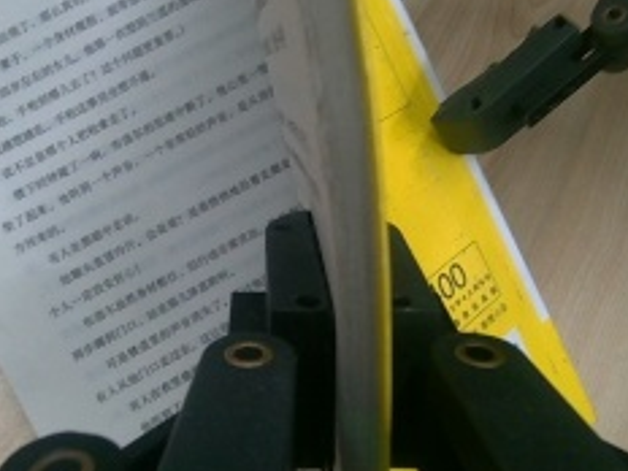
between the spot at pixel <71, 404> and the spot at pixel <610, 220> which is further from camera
spot at pixel <610, 220>
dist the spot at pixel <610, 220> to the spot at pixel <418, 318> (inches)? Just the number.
9.0
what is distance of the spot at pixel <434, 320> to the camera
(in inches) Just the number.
3.1
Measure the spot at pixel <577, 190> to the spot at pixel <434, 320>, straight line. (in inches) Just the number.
8.8
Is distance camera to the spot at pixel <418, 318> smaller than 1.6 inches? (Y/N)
N
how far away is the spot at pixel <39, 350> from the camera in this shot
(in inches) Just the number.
6.6
